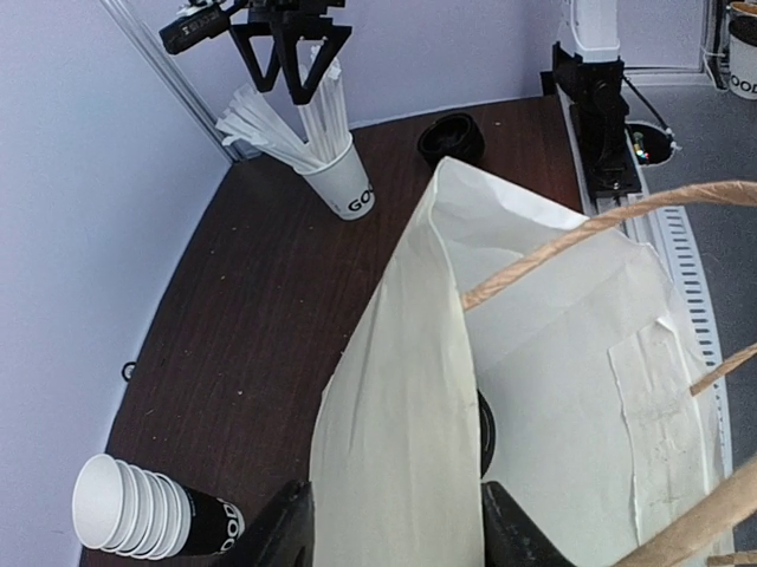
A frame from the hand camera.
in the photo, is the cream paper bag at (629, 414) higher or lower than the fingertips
higher
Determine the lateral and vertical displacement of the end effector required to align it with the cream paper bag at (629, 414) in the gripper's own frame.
right 212 millimetres, down 134 millimetres
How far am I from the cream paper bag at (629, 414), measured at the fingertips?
roughly 303 millimetres
